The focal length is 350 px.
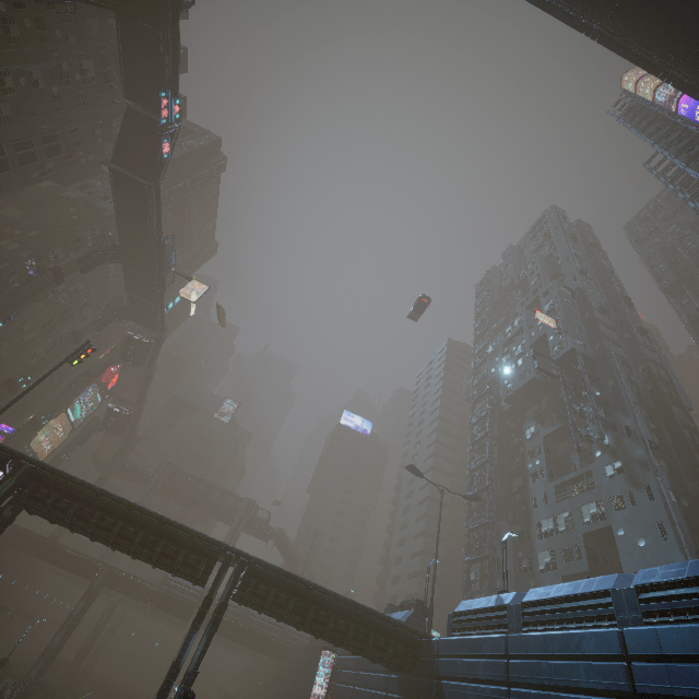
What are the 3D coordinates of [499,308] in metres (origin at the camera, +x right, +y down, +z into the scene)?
(30.43, -8.30, 70.81)

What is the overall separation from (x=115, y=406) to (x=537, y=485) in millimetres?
63567

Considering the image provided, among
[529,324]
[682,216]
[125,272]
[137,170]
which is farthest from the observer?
[682,216]

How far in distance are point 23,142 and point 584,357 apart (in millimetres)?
62572

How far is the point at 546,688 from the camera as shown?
1389cm

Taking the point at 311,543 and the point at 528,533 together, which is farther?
the point at 311,543

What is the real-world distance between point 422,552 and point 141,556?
158ft

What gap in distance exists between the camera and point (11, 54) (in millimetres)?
31094

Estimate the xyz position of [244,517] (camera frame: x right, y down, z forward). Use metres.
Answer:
(-19.30, 30.70, 64.00)

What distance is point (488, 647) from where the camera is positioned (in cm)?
1719

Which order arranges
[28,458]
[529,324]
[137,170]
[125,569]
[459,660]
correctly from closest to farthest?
[459,660] → [28,458] → [137,170] → [529,324] → [125,569]

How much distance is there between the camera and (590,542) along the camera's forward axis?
102 feet

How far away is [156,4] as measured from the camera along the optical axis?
28516mm

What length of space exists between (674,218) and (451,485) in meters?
71.7

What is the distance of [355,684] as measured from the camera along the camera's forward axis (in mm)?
27281

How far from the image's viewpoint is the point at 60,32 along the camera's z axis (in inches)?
1345

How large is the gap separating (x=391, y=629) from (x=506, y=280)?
6477 centimetres

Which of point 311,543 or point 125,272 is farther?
point 311,543

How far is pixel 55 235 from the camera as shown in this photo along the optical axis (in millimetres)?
43688

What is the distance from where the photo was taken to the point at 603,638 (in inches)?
499

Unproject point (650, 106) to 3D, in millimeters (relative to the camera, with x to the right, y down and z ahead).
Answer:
(37531, -30311, 43594)

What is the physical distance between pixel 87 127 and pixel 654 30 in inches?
2067

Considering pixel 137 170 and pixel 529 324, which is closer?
pixel 137 170
